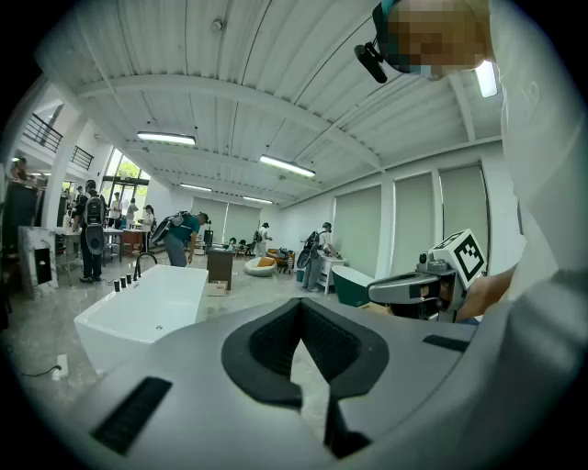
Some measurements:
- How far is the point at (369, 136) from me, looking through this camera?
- Along the camera's viewing axis, the point at (369, 136) is 6 ft out.
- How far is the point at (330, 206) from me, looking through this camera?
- Along the camera's viewing axis, the point at (330, 206) is 13 ft out.
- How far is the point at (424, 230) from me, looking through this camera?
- Along the camera's viewing axis, the point at (424, 230) is 6 ft out.
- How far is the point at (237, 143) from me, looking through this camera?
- Along the camera's viewing axis, the point at (237, 143) is 8 ft out.
